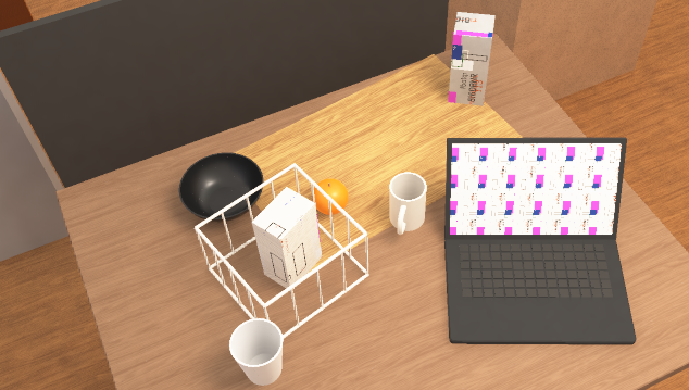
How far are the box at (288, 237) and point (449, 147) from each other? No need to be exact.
Around 1 foot, point to point.
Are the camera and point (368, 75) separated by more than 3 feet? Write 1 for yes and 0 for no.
1
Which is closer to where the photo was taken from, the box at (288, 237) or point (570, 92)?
The box at (288, 237), I think.
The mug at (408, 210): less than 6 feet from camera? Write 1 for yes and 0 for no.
1
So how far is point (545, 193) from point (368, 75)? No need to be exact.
I'd say 3 feet.
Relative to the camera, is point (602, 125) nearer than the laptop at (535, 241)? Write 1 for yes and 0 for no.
0
